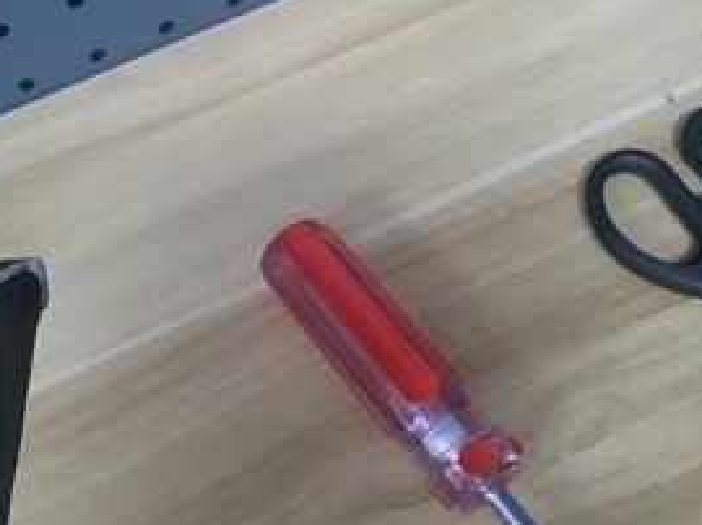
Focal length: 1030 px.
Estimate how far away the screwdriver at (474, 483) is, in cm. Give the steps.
Physical span ≈ 2.1 cm
Opposite edges: (449, 505), (519, 448)
Span in pixels = √((519 − 449)² + (505 − 448)²) = 90 px
Distance from the camera = focal length × physical span / span in pixels = 1030 × 2.1 / 90 = 24.0 cm
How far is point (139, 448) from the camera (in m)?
0.259
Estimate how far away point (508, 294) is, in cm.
27.0
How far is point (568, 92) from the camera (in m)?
0.304
